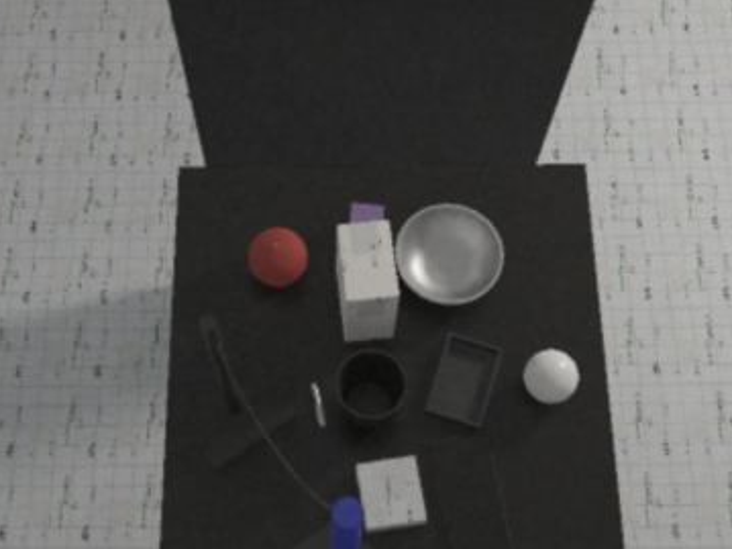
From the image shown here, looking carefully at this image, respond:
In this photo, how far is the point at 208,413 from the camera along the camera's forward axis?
4.816 ft

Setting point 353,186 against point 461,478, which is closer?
point 461,478

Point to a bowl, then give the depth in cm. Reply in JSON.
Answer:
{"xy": [449, 254], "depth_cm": 157.0}

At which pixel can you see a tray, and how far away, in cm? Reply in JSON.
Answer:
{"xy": [463, 380], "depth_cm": 150.6}

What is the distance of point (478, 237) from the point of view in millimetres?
1563

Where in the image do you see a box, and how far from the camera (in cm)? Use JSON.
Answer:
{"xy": [390, 494], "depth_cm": 142.2}

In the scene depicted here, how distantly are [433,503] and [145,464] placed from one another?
3.628ft

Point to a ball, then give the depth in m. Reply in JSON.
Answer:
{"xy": [551, 376], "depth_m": 1.446}

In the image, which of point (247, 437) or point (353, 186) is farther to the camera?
point (353, 186)

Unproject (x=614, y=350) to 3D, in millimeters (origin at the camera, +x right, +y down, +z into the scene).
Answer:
(538, 163, 2525)

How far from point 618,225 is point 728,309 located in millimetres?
299

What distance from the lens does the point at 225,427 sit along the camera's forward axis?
4.795 ft

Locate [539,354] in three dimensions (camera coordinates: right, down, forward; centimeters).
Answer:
(22.0, 10.1, 147.4)

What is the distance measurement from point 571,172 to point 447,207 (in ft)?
0.663

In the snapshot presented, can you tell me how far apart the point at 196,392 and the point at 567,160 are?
4.784 feet

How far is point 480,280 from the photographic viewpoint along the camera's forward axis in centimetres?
154.6

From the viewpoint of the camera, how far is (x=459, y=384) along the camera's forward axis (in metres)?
1.503

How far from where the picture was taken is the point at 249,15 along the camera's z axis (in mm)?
1625

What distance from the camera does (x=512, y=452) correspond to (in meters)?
1.476

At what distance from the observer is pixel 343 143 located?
1987mm
